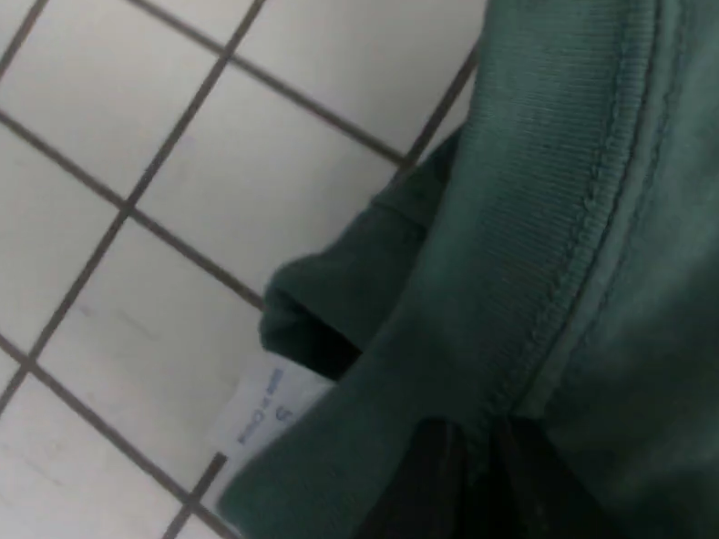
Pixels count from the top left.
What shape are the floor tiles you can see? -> Square
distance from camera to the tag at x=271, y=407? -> About 158 millimetres
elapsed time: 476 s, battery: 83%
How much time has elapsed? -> 476 s
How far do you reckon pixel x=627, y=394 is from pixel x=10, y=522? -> About 129 millimetres
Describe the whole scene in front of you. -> A dark green cloth item, possibly a garment, covers the right side of the view, with a stitched seam running along it and a white printed label sticking out from under a fold. Beneath it is a floor of off-white tiles separated by dark grout lines. Dark, blurry shapes, likely the tips of your gripper, show at the bottom edge.
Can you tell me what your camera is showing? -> A dark green piece of fabric with a white tag lies on a floor of pale tiles with dark grout lines.
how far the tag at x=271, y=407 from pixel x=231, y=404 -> About 8 millimetres
